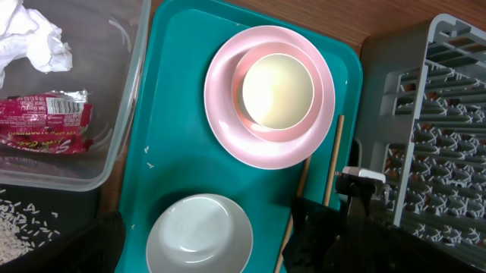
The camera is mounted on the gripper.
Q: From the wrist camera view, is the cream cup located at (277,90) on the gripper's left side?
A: No.
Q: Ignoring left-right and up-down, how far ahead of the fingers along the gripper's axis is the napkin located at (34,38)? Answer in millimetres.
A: 177 millimetres.
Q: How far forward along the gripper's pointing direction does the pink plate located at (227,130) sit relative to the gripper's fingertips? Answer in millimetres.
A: 219 millimetres.
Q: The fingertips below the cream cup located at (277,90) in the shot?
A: Yes.
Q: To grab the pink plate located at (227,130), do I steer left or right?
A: Left.
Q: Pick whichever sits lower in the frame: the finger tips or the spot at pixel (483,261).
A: The spot at pixel (483,261).
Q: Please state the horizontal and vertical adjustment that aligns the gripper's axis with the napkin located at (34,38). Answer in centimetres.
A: 19.8 centimetres to the left and 5.5 centimetres up.
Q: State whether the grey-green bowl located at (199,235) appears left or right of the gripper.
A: Left.
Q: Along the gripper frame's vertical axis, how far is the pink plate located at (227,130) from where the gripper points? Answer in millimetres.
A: 59 millimetres down.
